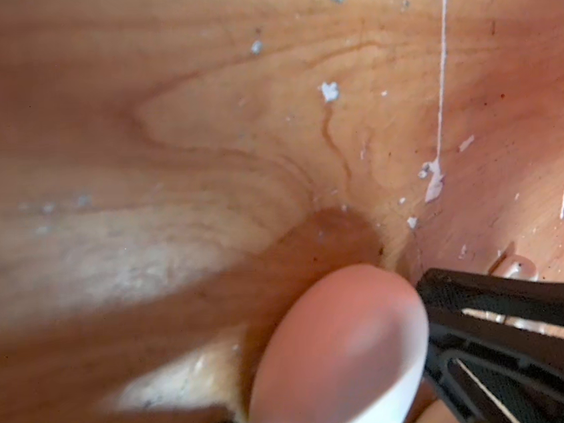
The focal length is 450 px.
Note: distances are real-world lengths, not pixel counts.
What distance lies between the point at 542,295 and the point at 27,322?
0.443 ft

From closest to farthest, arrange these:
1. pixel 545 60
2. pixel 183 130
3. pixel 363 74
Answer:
pixel 183 130 < pixel 363 74 < pixel 545 60

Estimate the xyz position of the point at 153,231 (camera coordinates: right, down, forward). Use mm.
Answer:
(-19, 3, 73)

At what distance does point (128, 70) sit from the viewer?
0.208ft

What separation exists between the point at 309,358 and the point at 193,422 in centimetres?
2.5

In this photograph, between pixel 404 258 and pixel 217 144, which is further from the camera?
pixel 404 258

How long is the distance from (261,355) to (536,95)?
15.2 centimetres

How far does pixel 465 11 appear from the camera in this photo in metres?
0.117

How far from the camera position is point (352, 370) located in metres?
0.094

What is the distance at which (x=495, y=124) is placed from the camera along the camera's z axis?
15.3 centimetres

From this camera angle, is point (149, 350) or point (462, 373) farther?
point (462, 373)

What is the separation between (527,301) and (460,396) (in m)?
0.035

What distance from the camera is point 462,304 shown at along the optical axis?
0.142 metres

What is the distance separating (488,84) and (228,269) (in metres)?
0.107

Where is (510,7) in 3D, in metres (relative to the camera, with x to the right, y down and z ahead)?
(0.075, -0.063, 0.135)

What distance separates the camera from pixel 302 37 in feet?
0.268

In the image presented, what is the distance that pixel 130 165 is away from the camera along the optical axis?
6.8cm

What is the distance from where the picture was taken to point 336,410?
0.303 ft

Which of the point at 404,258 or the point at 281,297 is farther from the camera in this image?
the point at 404,258

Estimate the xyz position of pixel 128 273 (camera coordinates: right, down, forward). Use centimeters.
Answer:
(-2.3, 0.9, 7.3)

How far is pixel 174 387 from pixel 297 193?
0.040m

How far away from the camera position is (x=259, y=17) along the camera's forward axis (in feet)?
0.244

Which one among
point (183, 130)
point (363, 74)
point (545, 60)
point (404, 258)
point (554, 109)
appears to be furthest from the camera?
point (554, 109)
